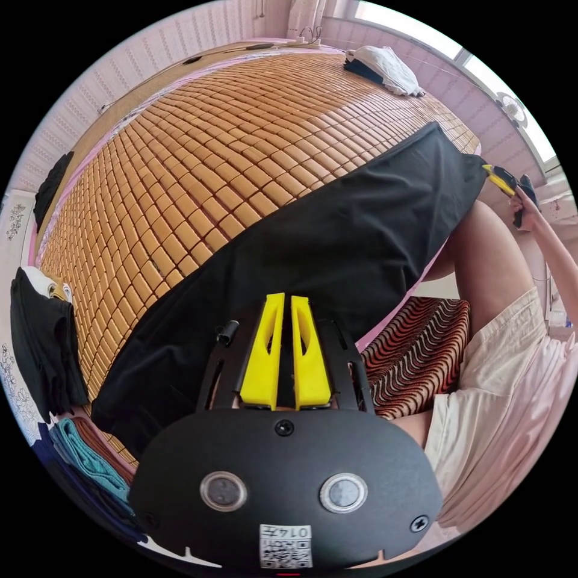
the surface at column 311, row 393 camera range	6.2 cm
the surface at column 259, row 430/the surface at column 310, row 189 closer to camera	the surface at column 259, row 430
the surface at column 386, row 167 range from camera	20.4 cm
